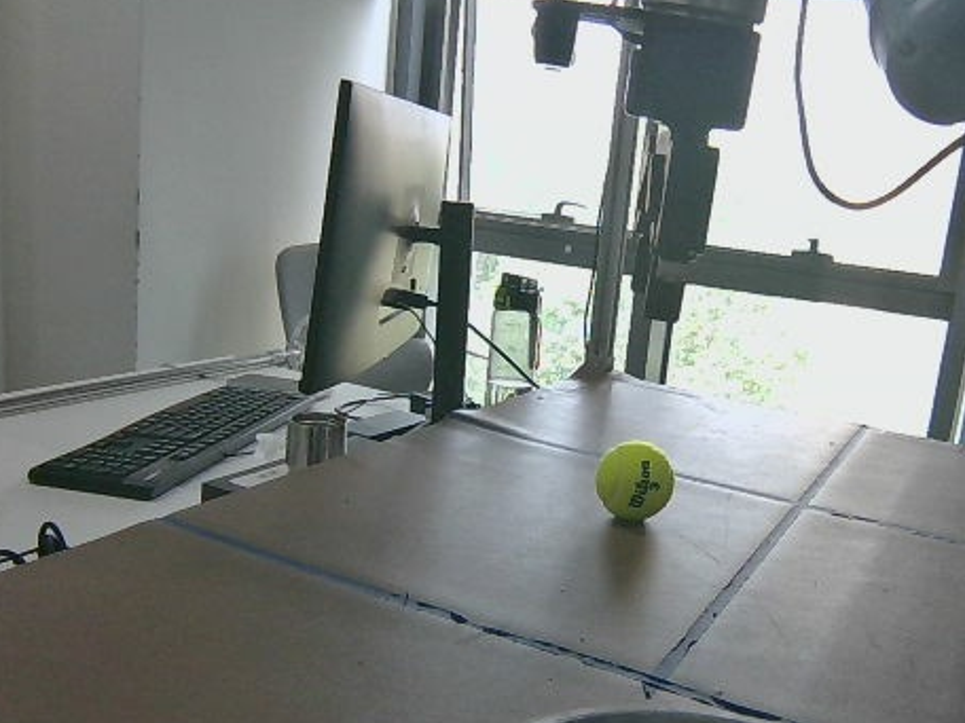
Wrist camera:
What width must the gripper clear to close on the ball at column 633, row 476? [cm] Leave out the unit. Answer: 6.4
